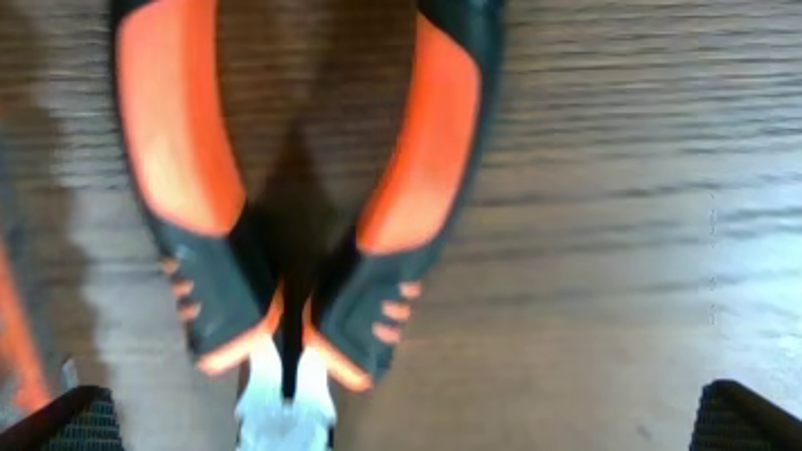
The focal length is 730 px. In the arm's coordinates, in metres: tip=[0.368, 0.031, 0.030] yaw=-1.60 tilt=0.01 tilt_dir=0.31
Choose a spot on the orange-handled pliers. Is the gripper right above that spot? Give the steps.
Orange-handled pliers: at (217, 264)
Where the gripper would land: (405, 311)
Gap right in the image ≈ -0.028 m
Gap up in the image ≈ 0.008 m
Image right, in the arm's axes = (cos(yaw), sin(yaw)) = (cos(-1.60), sin(-1.60)) = (-0.029, -1.000)
Image up, in the arm's axes = (-sin(yaw), cos(yaw)) = (1.000, -0.029)
Move = gap right × image right + gap up × image up = -0.028 × (-0.029, -1.000) + 0.008 × (1.000, -0.029) = (0.009, 0.028) m
Target = tip + move = (0.368, 0.031) + (0.009, 0.028) = (0.377, 0.059) m
Length of the move = √(0.009² + 0.028²) = 0.029 m
Lined up (within 0.02 m)? 0.029 ≥ 0.02, so no
